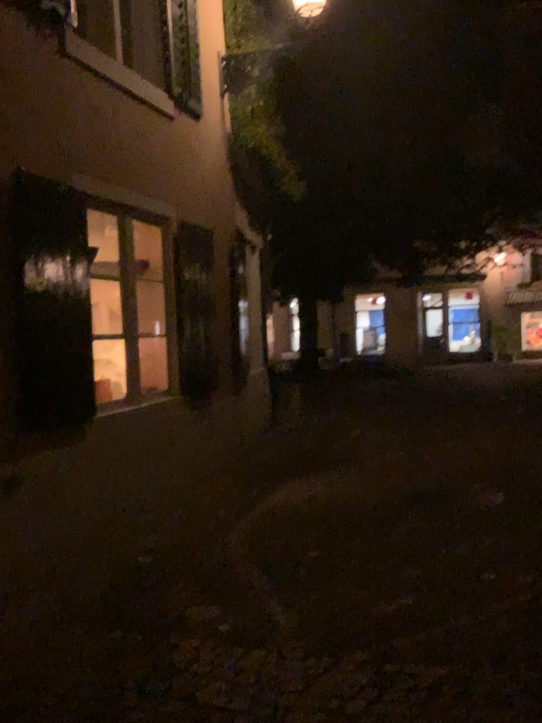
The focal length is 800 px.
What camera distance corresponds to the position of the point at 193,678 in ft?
10.6

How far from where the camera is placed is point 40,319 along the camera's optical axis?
15.4 ft

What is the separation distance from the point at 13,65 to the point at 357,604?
3.51 meters

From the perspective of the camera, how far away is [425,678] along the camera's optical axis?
10.3 ft

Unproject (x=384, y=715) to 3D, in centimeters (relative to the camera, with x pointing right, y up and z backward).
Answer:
(41, -128, -288)

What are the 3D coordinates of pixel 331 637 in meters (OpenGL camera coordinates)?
(0.27, -1.24, -3.59)

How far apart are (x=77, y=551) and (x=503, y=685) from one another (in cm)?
264

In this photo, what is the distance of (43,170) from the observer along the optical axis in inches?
191

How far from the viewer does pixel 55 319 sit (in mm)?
4840

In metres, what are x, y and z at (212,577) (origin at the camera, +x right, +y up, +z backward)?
(-0.33, -1.20, -4.44)

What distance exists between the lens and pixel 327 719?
2898 mm

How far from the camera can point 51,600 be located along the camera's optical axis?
4.11 metres

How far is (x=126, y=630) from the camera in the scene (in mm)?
3731

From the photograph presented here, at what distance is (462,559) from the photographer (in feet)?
15.0
